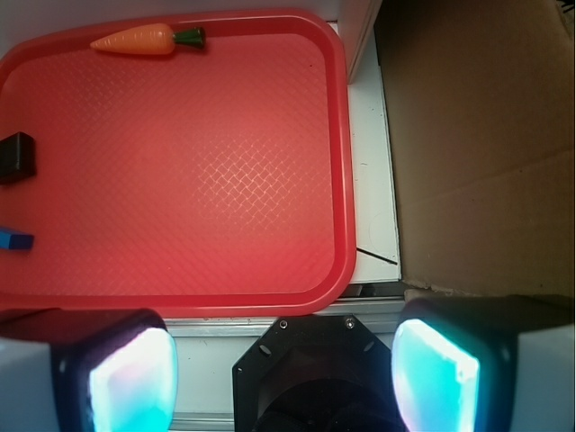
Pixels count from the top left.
Quick one: depth of pixel (281,256) in cm? Digits only.
=> 29.3
In the actual world, pixel (237,222) is how far from pixel (265,176) in cm? Digits only.
=> 5.4
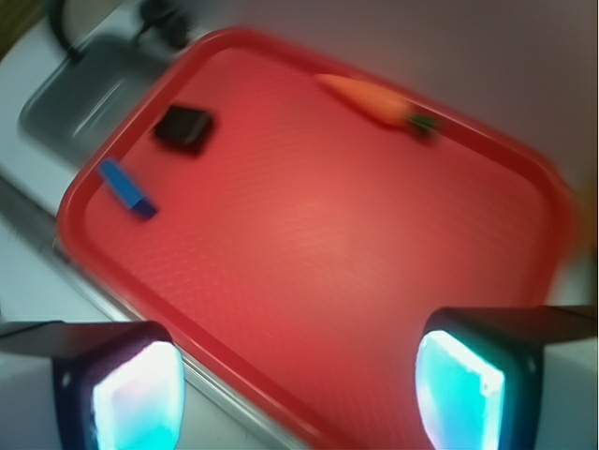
Quick one: depth of pixel (335,350) in cm? Digits only.
=> 24.9
In the actual world, pixel (139,217) is how far from pixel (232,346) in cm? Digits only.
=> 15.3
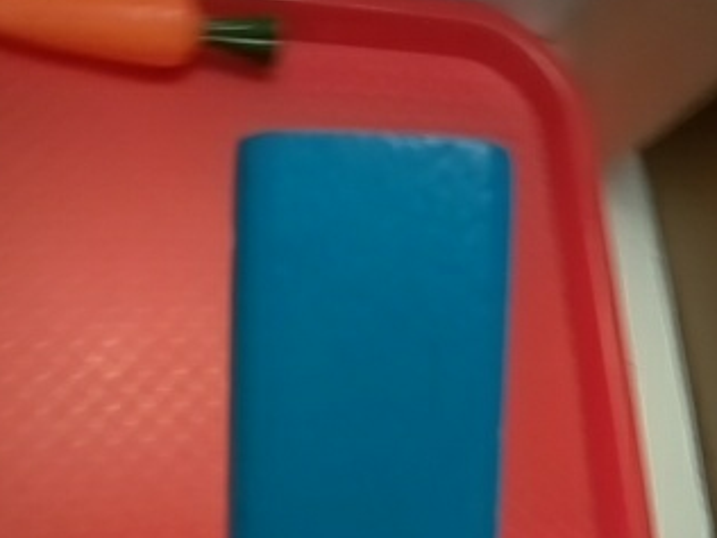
Quick one: depth of pixel (541,89) in cm? Digits only.
=> 35.8
In the actual world, pixel (650,455) is how far from pixel (597,393) in cm? Digits only.
=> 4.4
